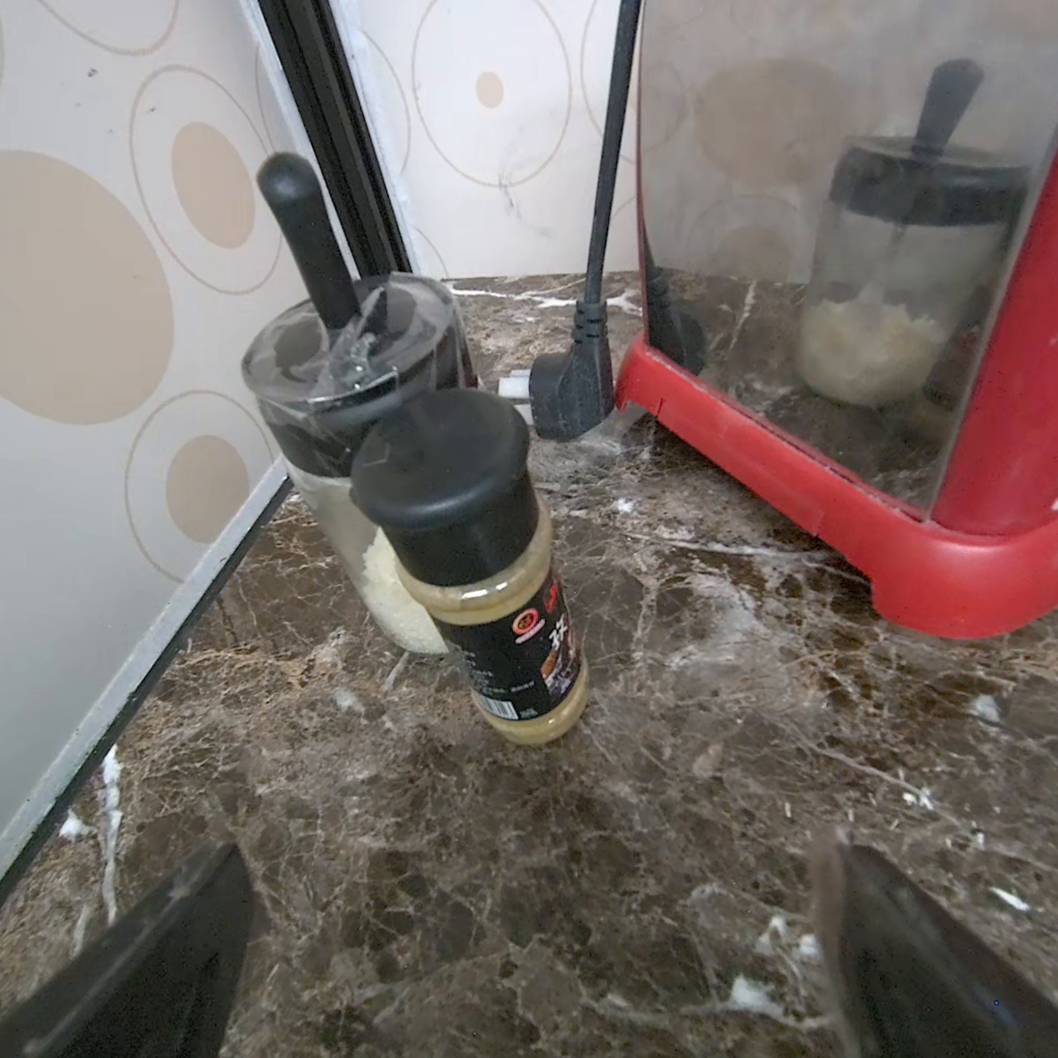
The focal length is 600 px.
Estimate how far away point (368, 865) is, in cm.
18.2
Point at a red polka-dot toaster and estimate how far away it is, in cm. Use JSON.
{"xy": [1018, 239], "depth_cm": 12.1}
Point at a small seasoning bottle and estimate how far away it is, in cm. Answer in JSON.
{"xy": [442, 484], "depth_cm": 12.6}
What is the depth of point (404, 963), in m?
0.164
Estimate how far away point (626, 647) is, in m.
0.214
